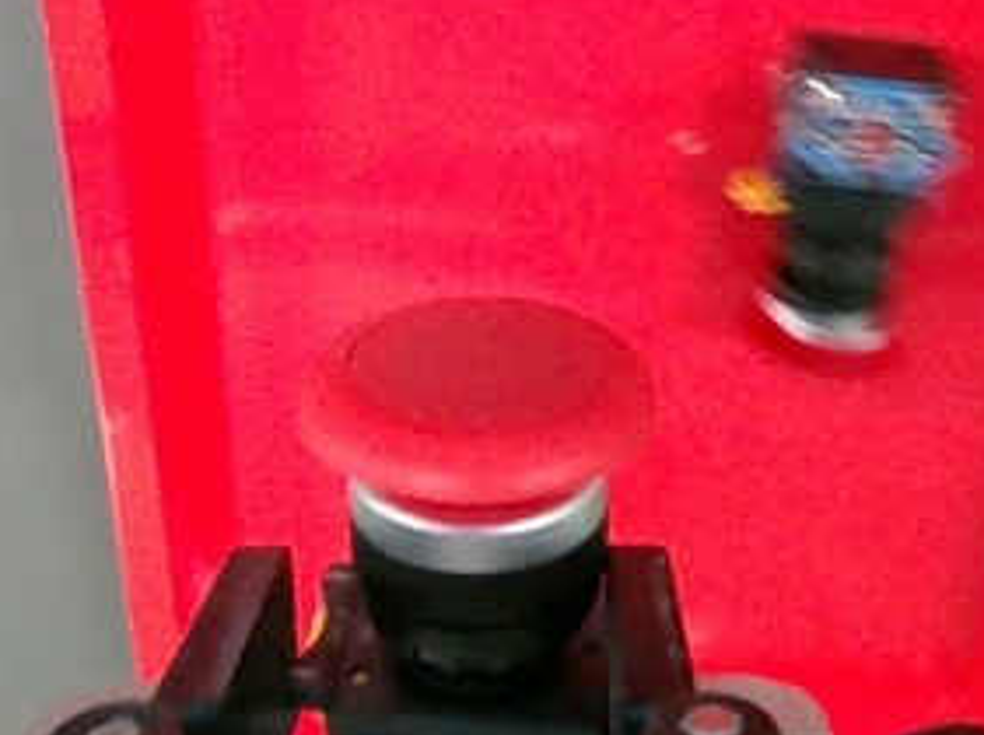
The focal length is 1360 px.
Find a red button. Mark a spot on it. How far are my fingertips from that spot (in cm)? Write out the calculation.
Where the fingertips would meet: pixel (450, 682), depth ≈ 16.4 cm
Red button: pixel (474, 404), depth ≈ 14.7 cm
Ahead = object depth − fingertip depth = 14.7 − 16.4 = -1.7 cm
Right of the fingertips ≈ 0.4 cm
Down from the fingertips ≈ -3.7 cm
Total distance = √(ahead² + right² + down²) = √((-1.7)² + 0.4² + (-3.7)²) = 4.1 cm
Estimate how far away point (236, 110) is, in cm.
32.2
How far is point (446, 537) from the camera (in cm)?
14.4
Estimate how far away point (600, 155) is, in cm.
32.1
